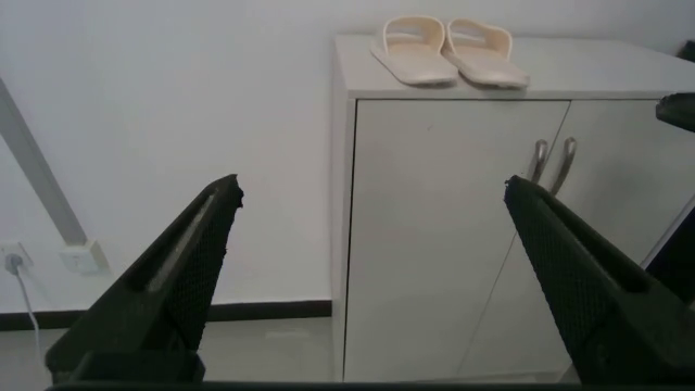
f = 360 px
**From where this photo was taken, how far away is point 558,143? I need it in centimetres. No need to be exact. Number only.**
37

**Find which of the white cabinet near 436,217 and point 319,304 lies farther from the camera.**
point 319,304

**How far from the camera would you say point 417,280 is? I need it in centimetres. No need to be exact. Number only.**
47

**How far is point 472,266 from me, looking through this camera? I need it in centimetres. No need to be exact. Number only.**
47

**Tell me the distance from the viewpoint to point 330,64. I need it in centimetres. No need to be exact. Number only.**
52

